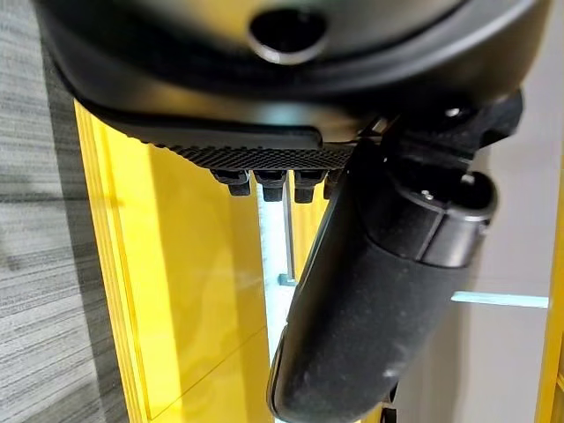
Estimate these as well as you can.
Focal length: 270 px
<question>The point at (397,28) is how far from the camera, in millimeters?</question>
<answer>Depth: 41 mm.</answer>
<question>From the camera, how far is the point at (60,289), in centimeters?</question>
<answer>The point at (60,289) sits about 52.8 cm away.</answer>
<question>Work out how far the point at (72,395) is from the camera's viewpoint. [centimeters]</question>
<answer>Approximately 55.3 cm.</answer>
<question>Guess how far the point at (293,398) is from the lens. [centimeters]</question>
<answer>Maybe 7.4 cm.</answer>
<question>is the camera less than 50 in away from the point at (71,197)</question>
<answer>Yep.</answer>
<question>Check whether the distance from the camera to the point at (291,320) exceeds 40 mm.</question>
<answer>Yep.</answer>
